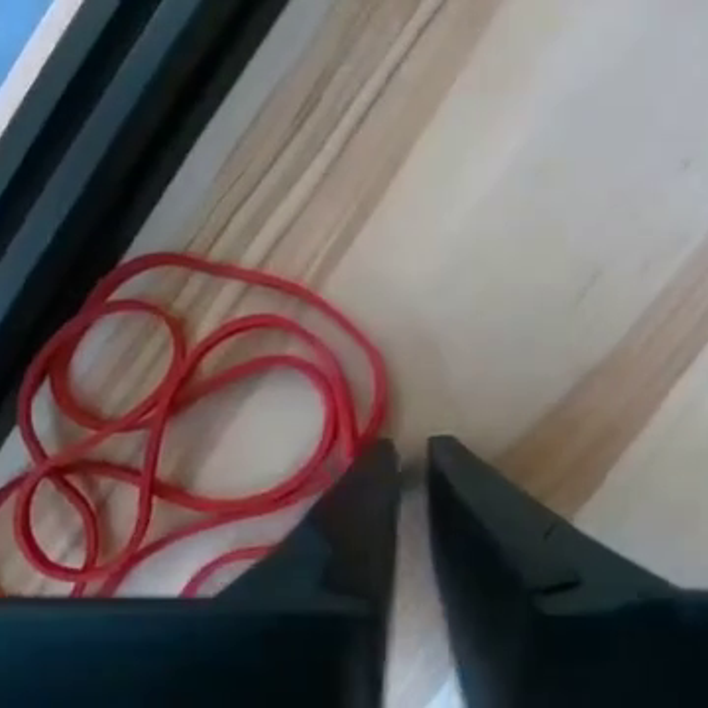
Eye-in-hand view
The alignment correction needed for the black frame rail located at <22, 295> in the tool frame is 68 mm to the left and 28 mm up.
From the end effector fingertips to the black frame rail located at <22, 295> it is 74 mm.
